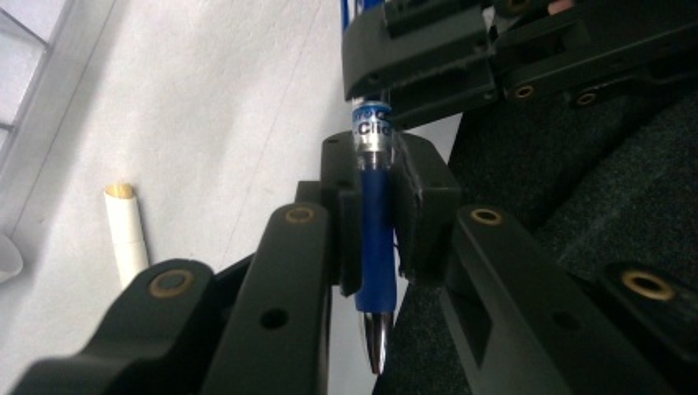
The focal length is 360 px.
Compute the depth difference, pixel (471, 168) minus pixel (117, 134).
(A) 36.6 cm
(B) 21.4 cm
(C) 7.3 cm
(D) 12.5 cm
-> C
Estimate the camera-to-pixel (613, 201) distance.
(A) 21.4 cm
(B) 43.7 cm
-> A
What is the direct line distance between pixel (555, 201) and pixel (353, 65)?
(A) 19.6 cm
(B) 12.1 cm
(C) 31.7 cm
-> A
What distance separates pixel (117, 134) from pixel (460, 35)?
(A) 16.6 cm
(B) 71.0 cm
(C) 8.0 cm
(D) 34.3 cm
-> A
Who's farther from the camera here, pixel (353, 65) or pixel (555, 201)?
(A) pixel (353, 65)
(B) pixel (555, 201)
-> B
